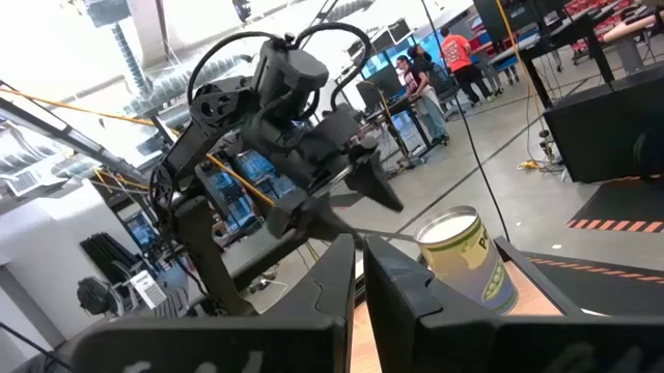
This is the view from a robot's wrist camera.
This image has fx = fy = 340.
Tell me the distance from the viewpoint to pixel (x=552, y=97). [m]
3.62

How far is pixel (x=520, y=288) from pixel (x=552, y=97)? [m]
4.11

Which sits further from the lens, pixel (x=595, y=146) or pixel (x=526, y=284)?
pixel (x=595, y=146)

Of pixel (x=400, y=147) and pixel (x=39, y=57), is the latter farther from the camera? (Y/N)
N

Which one is farther, camera-wise: pixel (x=22, y=153) or pixel (x=520, y=288)?
pixel (x=22, y=153)

How far is pixel (x=39, y=57) away from pixel (x=526, y=284)? [m]
3.92

